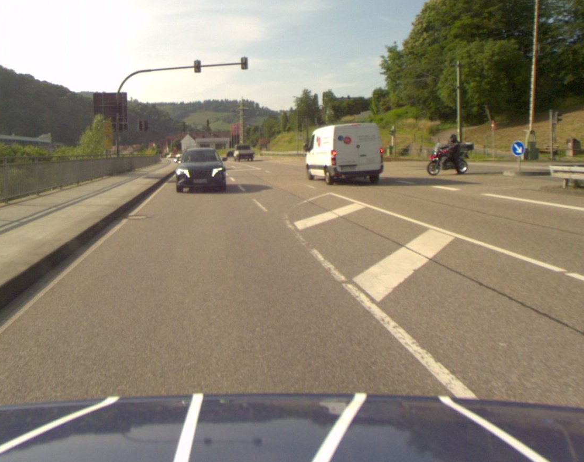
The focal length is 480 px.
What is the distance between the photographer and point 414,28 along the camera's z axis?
63087mm

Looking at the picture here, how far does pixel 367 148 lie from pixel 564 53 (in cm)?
4557

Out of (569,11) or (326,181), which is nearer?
(326,181)

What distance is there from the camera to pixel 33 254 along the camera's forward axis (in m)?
6.64

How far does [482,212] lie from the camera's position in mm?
11394

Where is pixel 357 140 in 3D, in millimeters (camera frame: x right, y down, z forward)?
(2052, -3138, 17005)

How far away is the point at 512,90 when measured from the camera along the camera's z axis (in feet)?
161

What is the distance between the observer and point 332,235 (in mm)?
8831

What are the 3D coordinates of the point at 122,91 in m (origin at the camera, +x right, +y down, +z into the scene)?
(-10.72, -8.58, 27.84)

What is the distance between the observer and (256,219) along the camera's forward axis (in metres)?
10.6

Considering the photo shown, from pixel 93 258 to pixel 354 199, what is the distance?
859cm

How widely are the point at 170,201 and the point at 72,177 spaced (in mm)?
5099

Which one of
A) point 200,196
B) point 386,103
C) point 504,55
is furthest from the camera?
point 386,103

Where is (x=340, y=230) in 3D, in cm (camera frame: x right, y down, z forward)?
(78, -5, 936)

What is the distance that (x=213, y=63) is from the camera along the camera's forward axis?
2851cm

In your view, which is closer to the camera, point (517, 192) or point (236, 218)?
point (236, 218)

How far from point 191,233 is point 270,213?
2.90m

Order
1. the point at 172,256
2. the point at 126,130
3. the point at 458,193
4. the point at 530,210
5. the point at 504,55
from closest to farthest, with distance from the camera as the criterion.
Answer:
1. the point at 172,256
2. the point at 530,210
3. the point at 458,193
4. the point at 126,130
5. the point at 504,55

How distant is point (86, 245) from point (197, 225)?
3.06 m

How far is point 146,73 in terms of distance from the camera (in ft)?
91.8

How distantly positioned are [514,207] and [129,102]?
23565mm

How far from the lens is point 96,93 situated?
2791 cm
